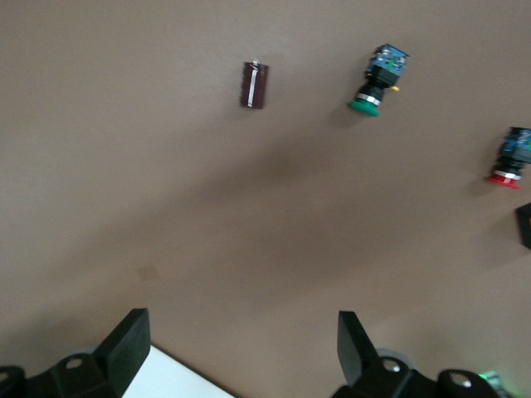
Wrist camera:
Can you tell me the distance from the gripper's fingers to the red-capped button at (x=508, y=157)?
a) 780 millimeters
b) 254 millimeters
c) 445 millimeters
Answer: c
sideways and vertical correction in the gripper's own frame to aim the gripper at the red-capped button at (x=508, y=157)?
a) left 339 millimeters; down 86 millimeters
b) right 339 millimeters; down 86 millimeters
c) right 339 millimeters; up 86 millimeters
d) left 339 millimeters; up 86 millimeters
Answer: c
